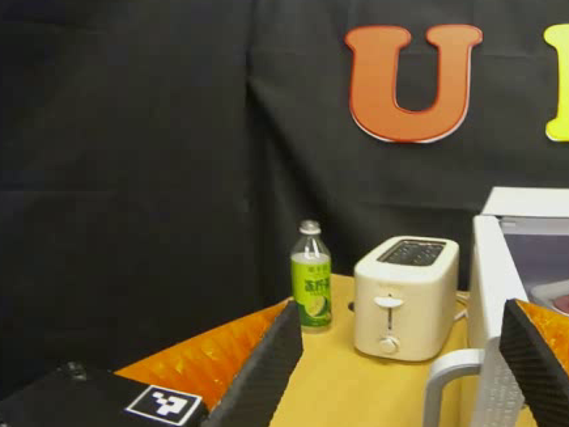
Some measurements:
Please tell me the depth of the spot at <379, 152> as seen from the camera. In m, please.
0.886 meters.

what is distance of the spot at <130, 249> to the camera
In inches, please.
33.8 inches.

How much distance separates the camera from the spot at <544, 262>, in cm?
50.9 centimeters.

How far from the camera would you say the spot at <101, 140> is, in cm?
77.1 centimeters.

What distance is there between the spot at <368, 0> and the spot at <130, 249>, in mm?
823 millimeters.

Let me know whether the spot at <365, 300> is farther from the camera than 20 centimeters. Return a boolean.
True

